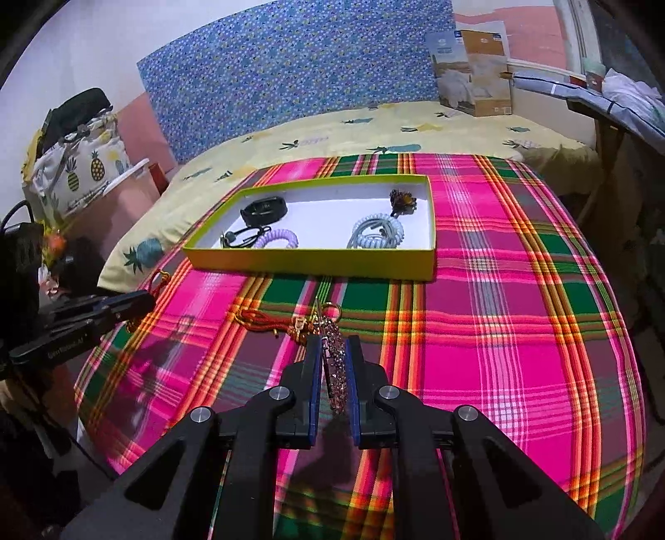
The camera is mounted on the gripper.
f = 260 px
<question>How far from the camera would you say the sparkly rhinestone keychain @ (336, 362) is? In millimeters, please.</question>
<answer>Approximately 118 mm.</answer>
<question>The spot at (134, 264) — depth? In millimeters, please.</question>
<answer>Approximately 609 mm.</answer>
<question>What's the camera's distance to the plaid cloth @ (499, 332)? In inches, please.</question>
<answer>Approximately 6.1 in.</answer>
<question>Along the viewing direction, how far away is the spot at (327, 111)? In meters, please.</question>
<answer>Approximately 1.268 m.</answer>
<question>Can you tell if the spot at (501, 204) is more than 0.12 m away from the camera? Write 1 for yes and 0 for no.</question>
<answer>1</answer>
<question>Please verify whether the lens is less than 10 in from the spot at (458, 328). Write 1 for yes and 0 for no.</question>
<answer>1</answer>
